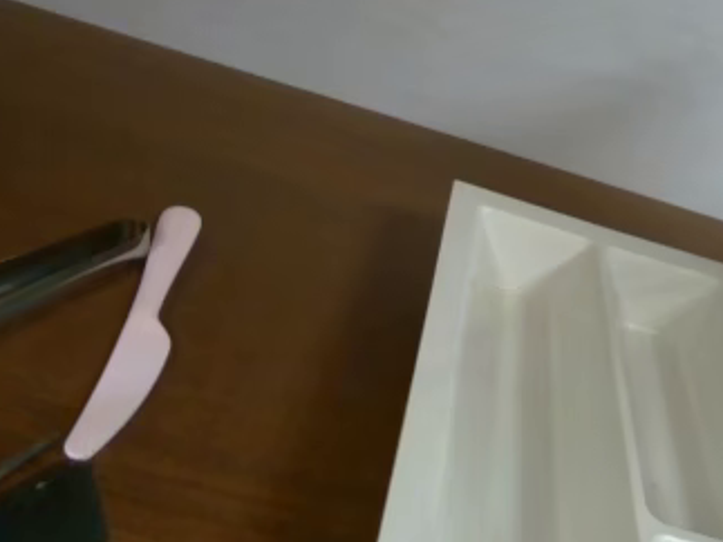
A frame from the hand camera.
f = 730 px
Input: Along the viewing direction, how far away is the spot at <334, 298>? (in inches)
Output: 16
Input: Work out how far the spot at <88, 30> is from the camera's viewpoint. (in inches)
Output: 24
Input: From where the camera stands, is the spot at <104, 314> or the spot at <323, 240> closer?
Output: spot at <104, 314>
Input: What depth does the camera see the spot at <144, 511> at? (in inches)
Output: 11
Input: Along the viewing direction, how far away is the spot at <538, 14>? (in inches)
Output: 22
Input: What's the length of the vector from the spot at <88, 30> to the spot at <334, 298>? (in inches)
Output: 15
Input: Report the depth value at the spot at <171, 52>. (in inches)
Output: 25
